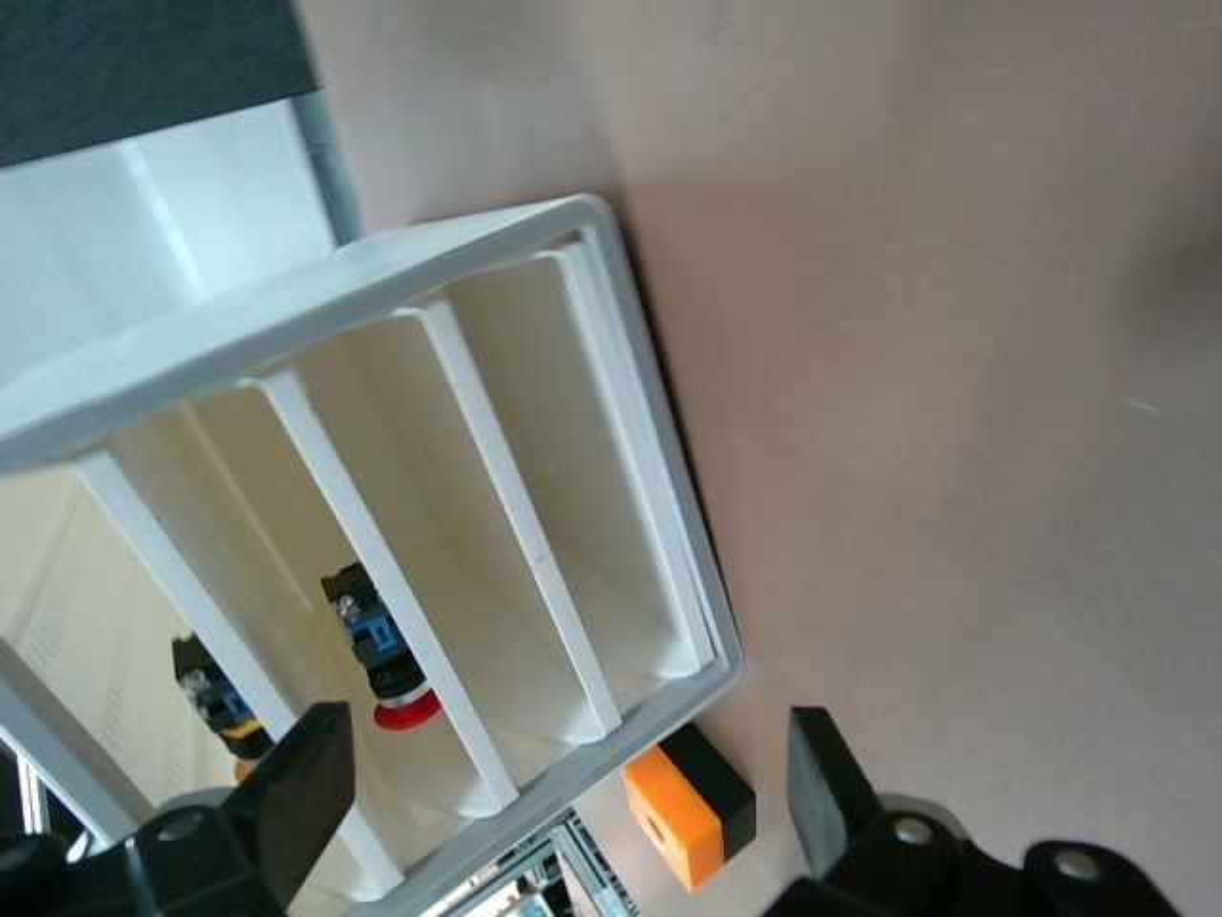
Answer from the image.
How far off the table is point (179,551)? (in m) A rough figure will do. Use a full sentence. Measured up from the table, point (179,551) is at 0.22 m.
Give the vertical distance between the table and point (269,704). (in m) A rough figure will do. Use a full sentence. Measured up from the table, point (269,704) is at 0.22 m.
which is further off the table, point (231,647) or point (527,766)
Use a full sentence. Of point (231,647) and point (527,766), point (231,647) is higher.
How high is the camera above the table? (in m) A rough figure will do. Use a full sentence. The camera is 0.17 m above the table.
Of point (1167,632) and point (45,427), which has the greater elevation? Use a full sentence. The one that's higher is point (45,427).
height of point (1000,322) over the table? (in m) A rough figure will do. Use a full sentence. Relative to the table, the height of point (1000,322) is 0.00 m.
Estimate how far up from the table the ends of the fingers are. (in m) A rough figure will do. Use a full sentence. The fingertips are 0.15 m off the table.
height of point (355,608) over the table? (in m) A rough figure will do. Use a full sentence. Point (355,608) is 0.17 m above the table.
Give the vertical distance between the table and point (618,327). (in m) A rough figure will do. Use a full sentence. Measured up from the table, point (618,327) is at 0.02 m.
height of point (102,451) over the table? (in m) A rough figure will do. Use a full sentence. Measured up from the table, point (102,451) is at 0.22 m.
